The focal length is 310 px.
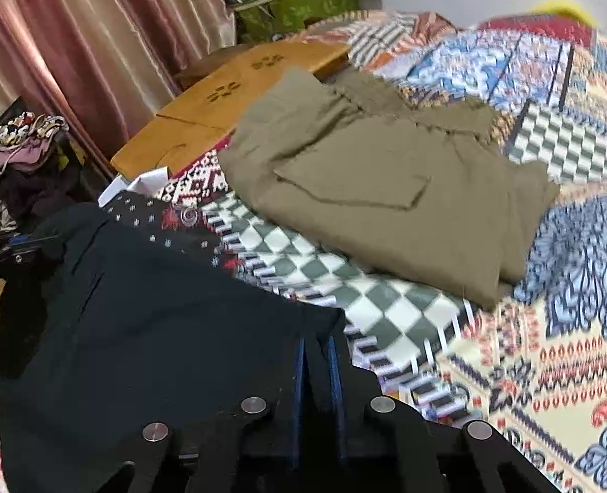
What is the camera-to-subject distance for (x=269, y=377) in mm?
86

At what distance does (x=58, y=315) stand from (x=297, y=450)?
21.4cm

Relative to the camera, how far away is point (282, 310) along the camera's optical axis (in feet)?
0.475

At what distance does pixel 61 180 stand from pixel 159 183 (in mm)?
937

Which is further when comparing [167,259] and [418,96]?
[418,96]

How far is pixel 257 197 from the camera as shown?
0.244 meters

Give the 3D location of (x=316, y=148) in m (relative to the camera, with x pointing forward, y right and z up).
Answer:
(0.260, 0.011, 0.084)

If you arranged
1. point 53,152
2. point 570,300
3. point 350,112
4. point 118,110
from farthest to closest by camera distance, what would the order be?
point 118,110 → point 53,152 → point 350,112 → point 570,300

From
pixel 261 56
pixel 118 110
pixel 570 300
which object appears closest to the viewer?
pixel 570 300

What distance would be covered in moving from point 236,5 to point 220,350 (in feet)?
5.405

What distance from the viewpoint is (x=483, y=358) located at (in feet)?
0.445

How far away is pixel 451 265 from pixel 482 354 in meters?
0.055

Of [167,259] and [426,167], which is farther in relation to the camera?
[426,167]

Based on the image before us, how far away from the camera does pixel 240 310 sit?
0.493 ft

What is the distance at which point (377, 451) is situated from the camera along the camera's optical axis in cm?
5.8

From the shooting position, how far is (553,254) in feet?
0.499

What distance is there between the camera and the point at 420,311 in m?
0.165

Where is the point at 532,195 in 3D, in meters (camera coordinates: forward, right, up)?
(0.183, 0.168, 0.041)

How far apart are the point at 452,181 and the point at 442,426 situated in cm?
18.8

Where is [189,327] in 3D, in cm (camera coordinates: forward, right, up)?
(15.1, -6.0, -4.1)

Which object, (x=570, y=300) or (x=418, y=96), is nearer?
(x=570, y=300)

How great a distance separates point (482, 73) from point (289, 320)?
16.19 inches

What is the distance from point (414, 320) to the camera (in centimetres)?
16.4
